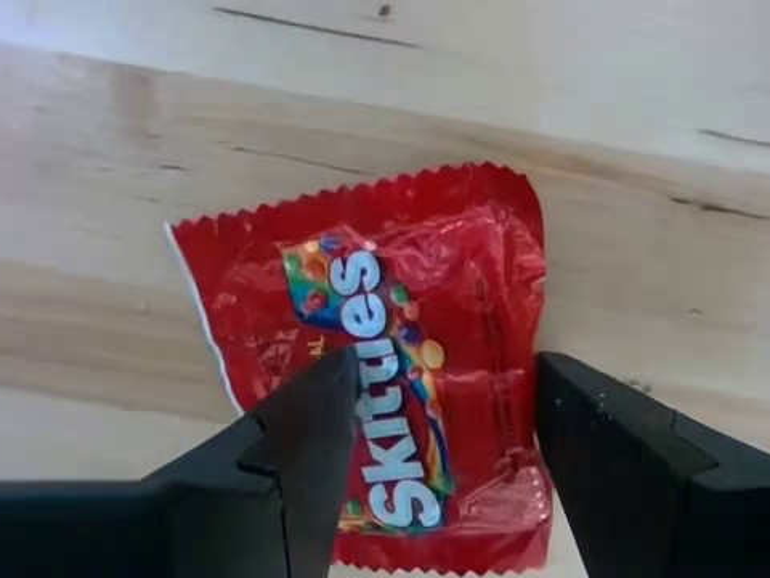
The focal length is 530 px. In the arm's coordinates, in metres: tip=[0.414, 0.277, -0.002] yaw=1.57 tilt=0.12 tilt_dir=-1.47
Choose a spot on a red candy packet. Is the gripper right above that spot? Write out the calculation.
Red candy packet: at (427, 273)
Spot straight below the gripper: (459, 376)
Offset right in the picture: about -0.006 m
Offset up in the picture: about 0.025 m
Picture right, in the arm's axes = (cos(yaw), sin(yaw)) = (cos(1.57), sin(1.57)) = (0.001, 1.000)
Picture up, in the arm's axes = (-sin(yaw), cos(yaw)) = (-1.000, 0.001)
Move = offset right * picture right + offset up * picture up = -0.006 * (0.001, 1.000) + 0.025 * (-1.000, 0.001) = (-0.025, -0.006) m
Goal = tip + move = (0.414, 0.277) + (-0.025, -0.006) = (0.389, 0.271) m
Distance to move = sqrt((-0.025)^2 + (-0.006)^2) = 0.026 m
Lined up (within 0.02 m)? 0.026 >= 0.02, so no
